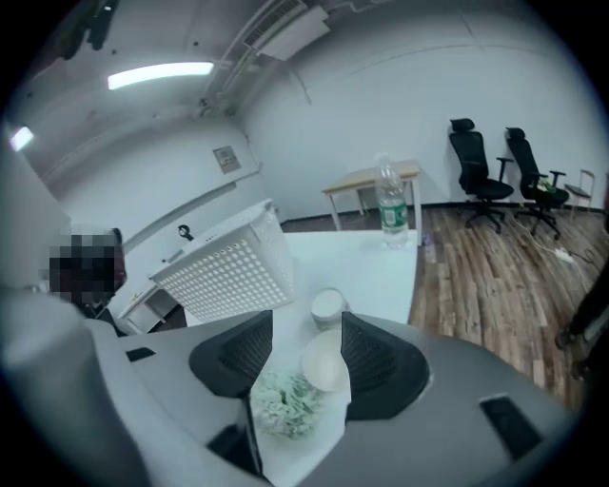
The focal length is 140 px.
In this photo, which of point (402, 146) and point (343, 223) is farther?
point (343, 223)

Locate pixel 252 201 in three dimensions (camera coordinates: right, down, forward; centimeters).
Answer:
(-119.1, -93.7, 304.9)

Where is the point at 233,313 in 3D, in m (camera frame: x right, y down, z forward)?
(-0.185, 0.180, 0.325)

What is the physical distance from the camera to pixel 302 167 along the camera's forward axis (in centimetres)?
255.8

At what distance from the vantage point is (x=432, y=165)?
142.0cm

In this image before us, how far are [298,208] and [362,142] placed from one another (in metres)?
1.878

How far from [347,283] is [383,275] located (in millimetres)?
84

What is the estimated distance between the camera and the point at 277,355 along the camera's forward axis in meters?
0.230

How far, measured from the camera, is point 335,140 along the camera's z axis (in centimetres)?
196.0

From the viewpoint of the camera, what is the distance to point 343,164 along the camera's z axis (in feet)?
7.026

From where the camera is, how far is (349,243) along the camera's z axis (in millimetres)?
453

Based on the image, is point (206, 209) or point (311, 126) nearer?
point (311, 126)

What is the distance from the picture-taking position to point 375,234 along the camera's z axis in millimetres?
431

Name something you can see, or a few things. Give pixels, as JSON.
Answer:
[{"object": "cup", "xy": [324, 361]}]

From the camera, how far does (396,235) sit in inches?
12.52

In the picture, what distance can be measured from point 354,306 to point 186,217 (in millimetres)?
2908

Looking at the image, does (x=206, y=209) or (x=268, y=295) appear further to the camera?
(x=206, y=209)

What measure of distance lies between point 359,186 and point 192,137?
3.056 m
